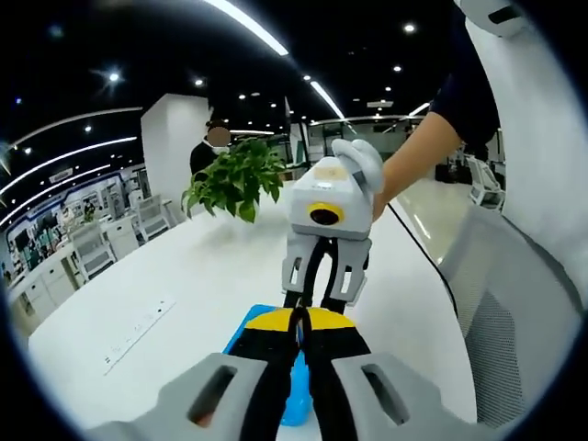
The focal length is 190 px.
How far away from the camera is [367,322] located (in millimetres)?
266

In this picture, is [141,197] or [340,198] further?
[141,197]

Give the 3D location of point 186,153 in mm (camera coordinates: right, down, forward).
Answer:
(-1904, -1142, 2762)

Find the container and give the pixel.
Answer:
[296, 404]

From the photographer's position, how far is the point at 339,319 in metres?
0.091

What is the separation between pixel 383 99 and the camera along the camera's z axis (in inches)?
172.45

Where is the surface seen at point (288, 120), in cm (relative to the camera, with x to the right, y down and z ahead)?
(-11.0, -109.2, 191.4)

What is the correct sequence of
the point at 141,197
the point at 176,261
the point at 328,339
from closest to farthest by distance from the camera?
the point at 328,339, the point at 176,261, the point at 141,197

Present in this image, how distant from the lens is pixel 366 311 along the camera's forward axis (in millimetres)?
287

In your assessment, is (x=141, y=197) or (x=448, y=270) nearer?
(x=448, y=270)

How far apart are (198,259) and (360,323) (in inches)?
20.05

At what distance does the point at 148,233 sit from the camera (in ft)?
6.767

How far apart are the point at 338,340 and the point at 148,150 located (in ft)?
13.215

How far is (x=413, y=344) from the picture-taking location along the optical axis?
0.648 feet

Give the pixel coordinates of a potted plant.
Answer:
[234,179]

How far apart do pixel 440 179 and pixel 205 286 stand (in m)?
5.625

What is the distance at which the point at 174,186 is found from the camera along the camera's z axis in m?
2.669

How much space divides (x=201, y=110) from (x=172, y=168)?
53.62 inches

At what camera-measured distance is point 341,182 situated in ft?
0.447
